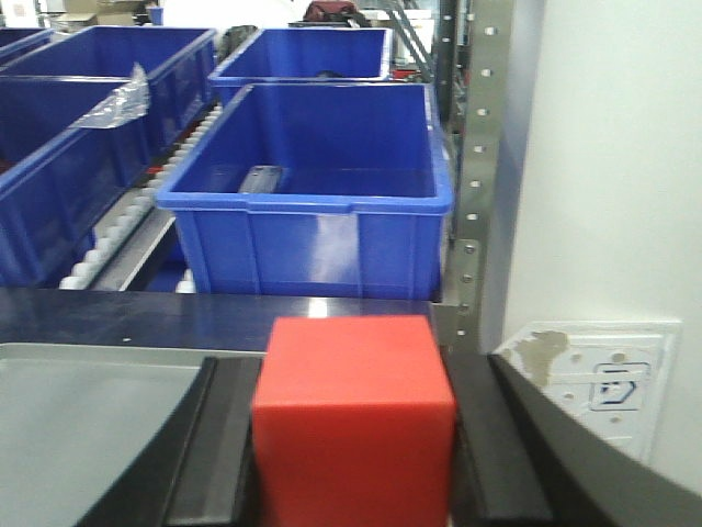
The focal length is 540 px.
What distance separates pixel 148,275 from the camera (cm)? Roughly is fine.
78 centimetres.
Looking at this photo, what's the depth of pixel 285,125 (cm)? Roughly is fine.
104 centimetres.
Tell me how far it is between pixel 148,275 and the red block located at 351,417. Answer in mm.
755 millimetres.
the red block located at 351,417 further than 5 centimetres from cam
Yep.
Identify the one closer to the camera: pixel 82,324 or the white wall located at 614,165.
Pixel 82,324.
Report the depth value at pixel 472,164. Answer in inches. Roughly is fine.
30 inches.
